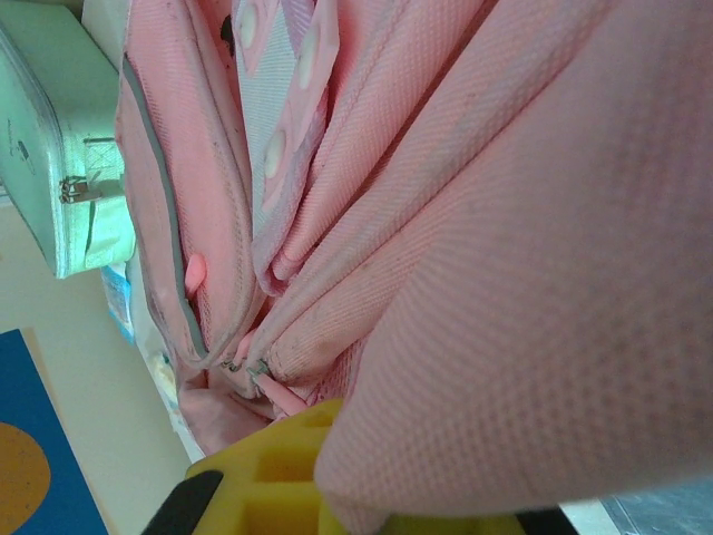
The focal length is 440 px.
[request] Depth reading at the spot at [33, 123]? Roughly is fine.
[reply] Somewhere near 40 cm.
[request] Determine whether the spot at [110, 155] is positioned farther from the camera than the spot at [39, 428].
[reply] no
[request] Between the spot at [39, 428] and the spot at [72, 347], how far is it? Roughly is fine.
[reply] Close to 13 cm.
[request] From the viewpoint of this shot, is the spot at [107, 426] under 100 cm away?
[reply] yes
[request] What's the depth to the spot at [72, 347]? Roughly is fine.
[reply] It's 70 cm away.
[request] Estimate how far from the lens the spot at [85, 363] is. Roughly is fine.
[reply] Estimated at 70 cm.
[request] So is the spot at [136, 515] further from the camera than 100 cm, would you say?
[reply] no
